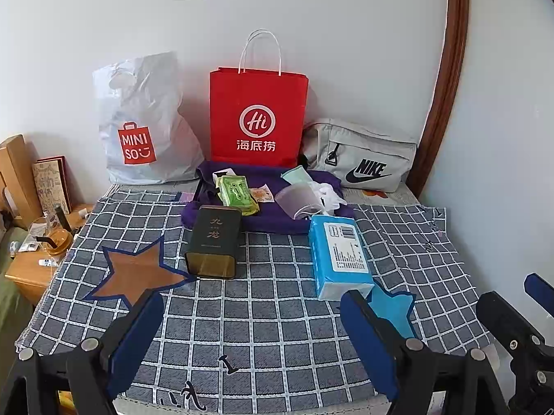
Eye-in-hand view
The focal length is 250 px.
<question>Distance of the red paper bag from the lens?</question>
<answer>around 55.9 cm</answer>
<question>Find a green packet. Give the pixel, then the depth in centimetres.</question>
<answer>column 236, row 191, 49.5 cm</answer>
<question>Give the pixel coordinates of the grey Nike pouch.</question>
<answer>column 362, row 160</answer>
